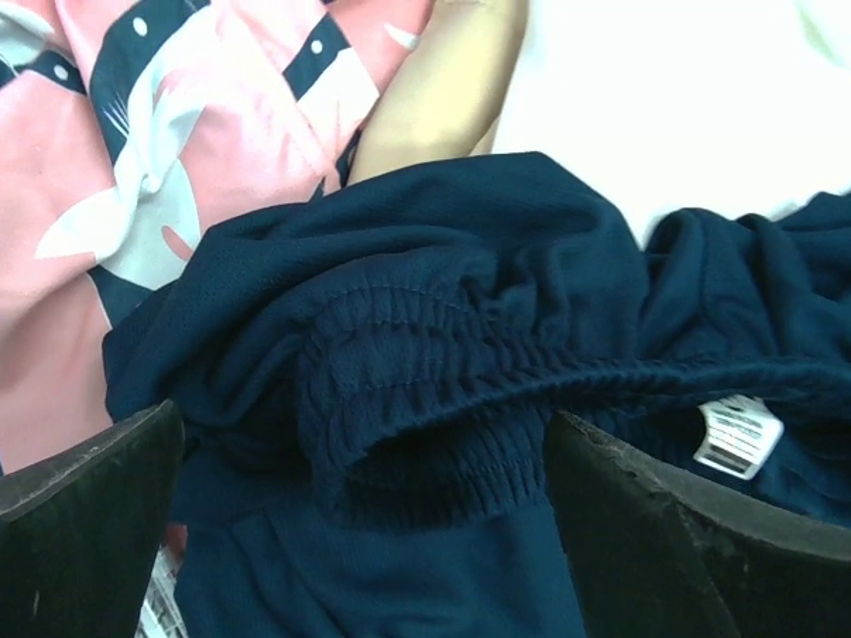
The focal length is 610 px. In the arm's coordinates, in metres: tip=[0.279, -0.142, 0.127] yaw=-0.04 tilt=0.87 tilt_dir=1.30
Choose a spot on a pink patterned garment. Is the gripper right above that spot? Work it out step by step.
Pink patterned garment: at (27, 140)
Where the gripper would land: (357, 417)
Offset right in the picture: about -0.085 m
Offset up in the picture: about 0.075 m
Picture right, in the arm's axes = (cos(yaw), sin(yaw)) = (cos(-0.04), sin(-0.04)) = (0.999, -0.040)
Picture up, in the arm's axes = (-sin(yaw), cos(yaw)) = (0.040, 0.999)
Move = offset right * picture right + offset up * picture up = -0.085 * (0.999, -0.040) + 0.075 * (0.040, 0.999) = (-0.082, 0.078) m
Goal = tip + move = (0.279, -0.142) + (-0.082, 0.078) = (0.197, -0.064) m
Length of the move = sqrt((-0.082)^2 + 0.078^2) = 0.113 m
Lined up (within 0.02 m)? 0.113 >= 0.02, so no
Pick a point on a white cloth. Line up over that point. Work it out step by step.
White cloth: at (728, 106)
Where the gripper would land: (357, 417)
Offset right in the picture: about 0.153 m
Offset up in the picture: about 0.104 m
Picture right, in the arm's axes = (cos(yaw), sin(yaw)) = (cos(-0.04), sin(-0.04)) = (0.999, -0.040)
Picture up, in the arm's axes = (-sin(yaw), cos(yaw)) = (0.040, 0.999)
Move = offset right * picture right + offset up * picture up = 0.153 * (0.999, -0.040) + 0.104 * (0.040, 0.999) = (0.157, 0.098) m
Goal = tip + move = (0.279, -0.142) + (0.157, 0.098) = (0.436, -0.044) m
Length of the move = sqrt(0.157^2 + 0.098^2) = 0.185 m
Lined up to begin with (within 0.02 m)? 0.185 >= 0.02, so no
